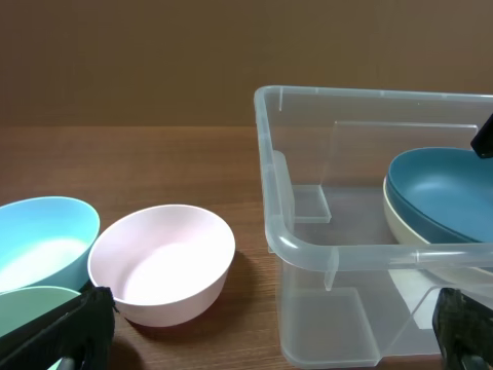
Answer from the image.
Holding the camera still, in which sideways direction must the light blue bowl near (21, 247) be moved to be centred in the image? right
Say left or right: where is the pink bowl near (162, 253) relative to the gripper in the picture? left
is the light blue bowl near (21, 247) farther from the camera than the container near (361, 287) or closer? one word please farther
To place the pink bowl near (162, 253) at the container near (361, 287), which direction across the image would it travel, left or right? right
